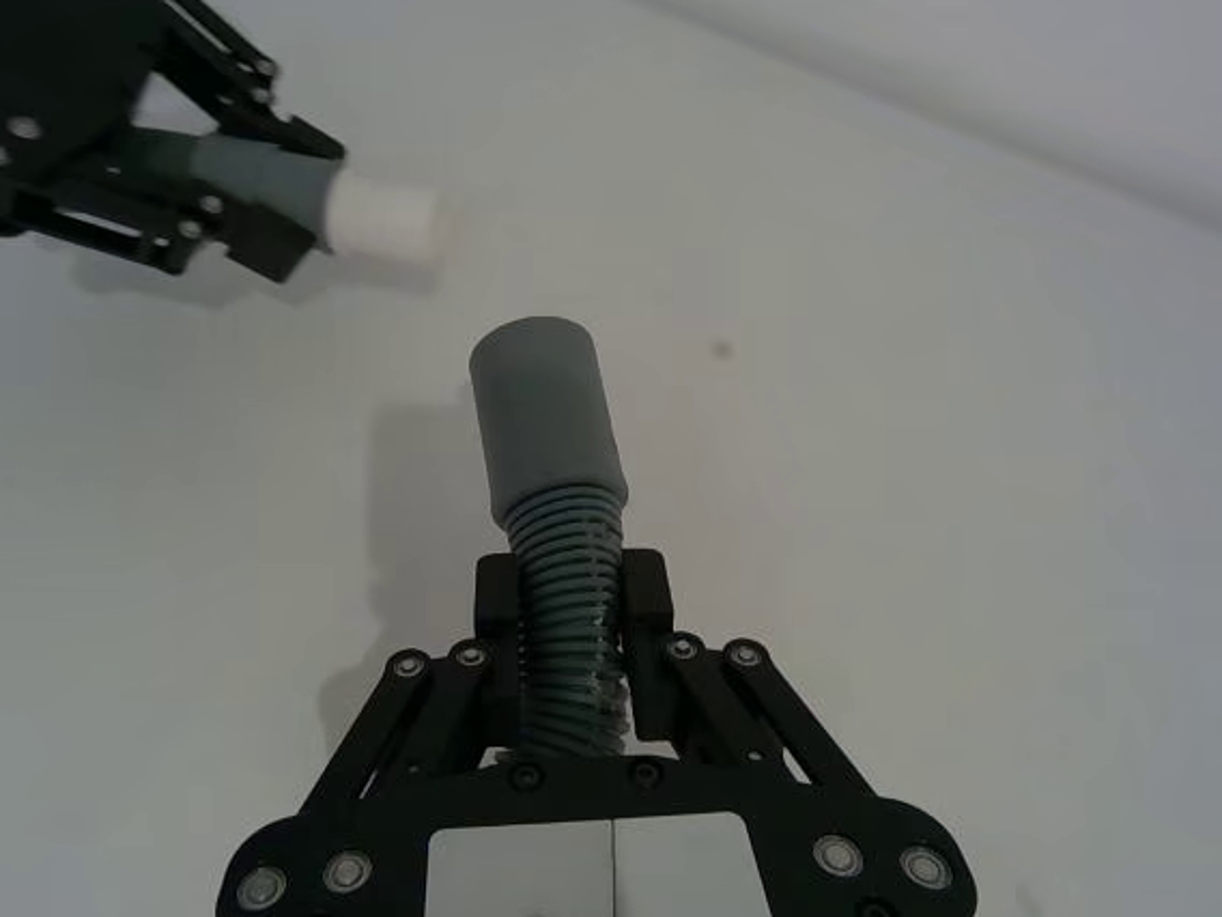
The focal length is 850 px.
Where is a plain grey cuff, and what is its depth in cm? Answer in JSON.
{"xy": [543, 416], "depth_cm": 17.3}
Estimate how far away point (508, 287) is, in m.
0.26
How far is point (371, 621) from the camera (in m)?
0.21
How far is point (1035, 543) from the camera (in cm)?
22.7
